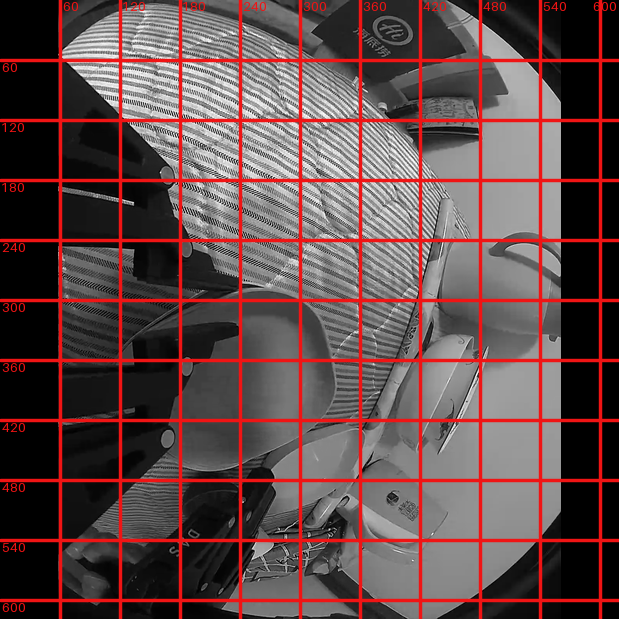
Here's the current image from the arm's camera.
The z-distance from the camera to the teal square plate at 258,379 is 15.3 centimeters.
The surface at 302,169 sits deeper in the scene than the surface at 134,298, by 3.9 centimeters.
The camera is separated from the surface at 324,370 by 15.6 centimeters.
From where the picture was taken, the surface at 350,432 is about 26.7 centimeters away.
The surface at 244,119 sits 13.5 centimeters from the camera.
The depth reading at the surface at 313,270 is 19.8 centimeters.
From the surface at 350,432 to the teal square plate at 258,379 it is 18.8 centimeters.
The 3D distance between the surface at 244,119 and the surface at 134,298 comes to 15.1 centimeters.
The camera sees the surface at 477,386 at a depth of 32.3 centimeters.
